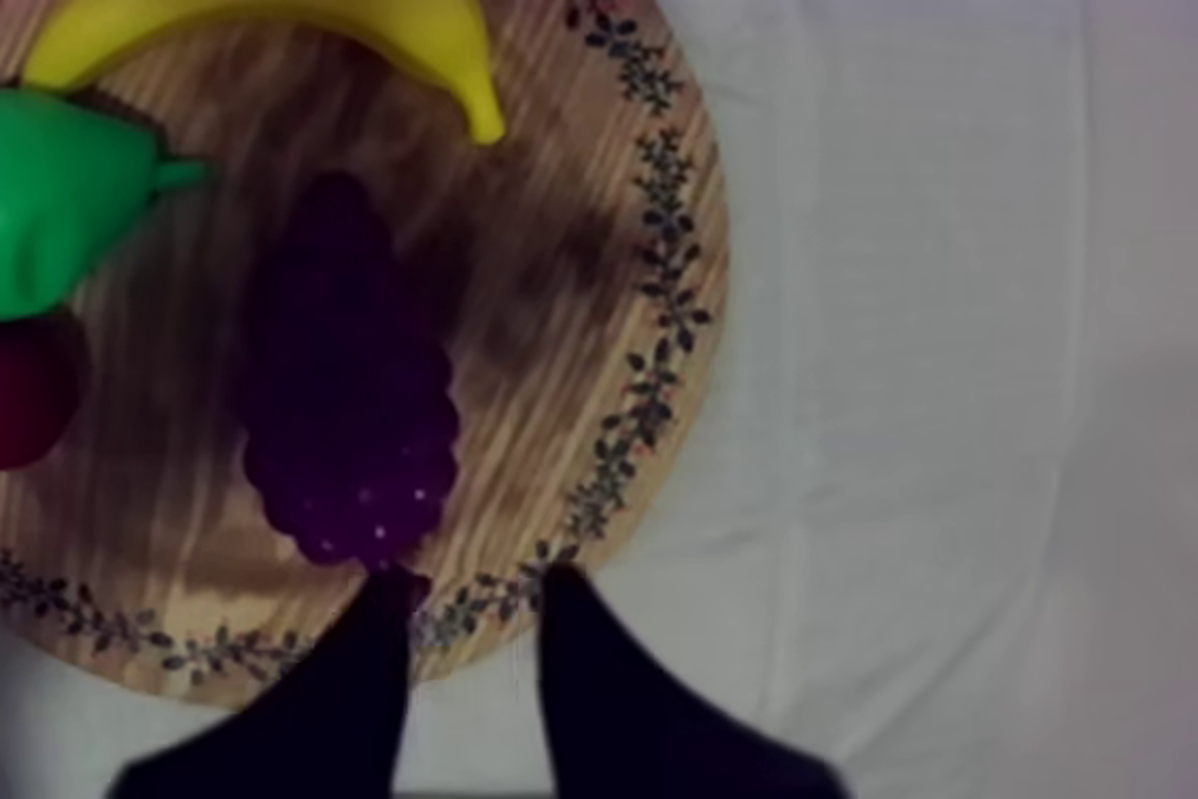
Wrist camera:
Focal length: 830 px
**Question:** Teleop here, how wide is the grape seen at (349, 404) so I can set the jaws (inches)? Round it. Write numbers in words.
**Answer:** Two inches.

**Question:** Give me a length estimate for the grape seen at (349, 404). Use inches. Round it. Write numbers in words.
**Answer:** Four inches.

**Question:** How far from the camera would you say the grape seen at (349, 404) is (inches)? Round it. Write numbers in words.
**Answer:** Nine inches.

